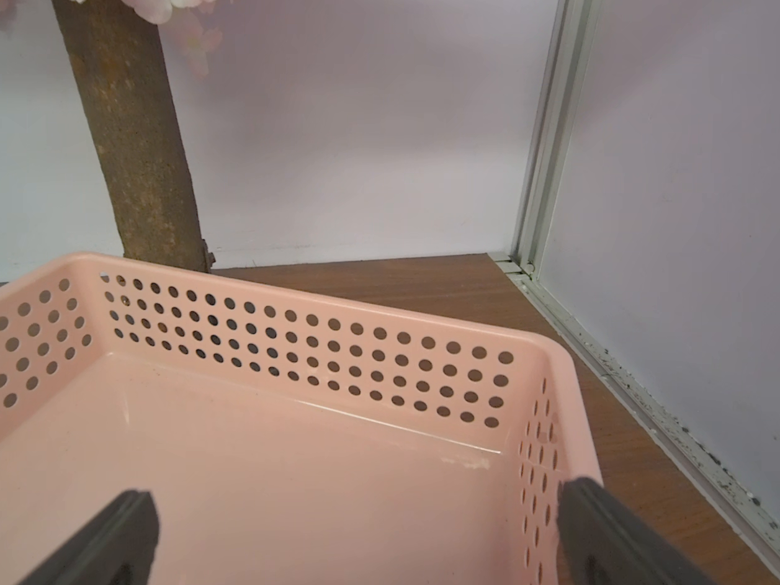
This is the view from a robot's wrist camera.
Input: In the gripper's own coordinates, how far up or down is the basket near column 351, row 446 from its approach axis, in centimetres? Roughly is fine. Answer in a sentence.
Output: It's 12 cm down.
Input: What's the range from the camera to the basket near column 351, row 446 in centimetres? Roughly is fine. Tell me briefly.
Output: Somewhere near 26 cm.
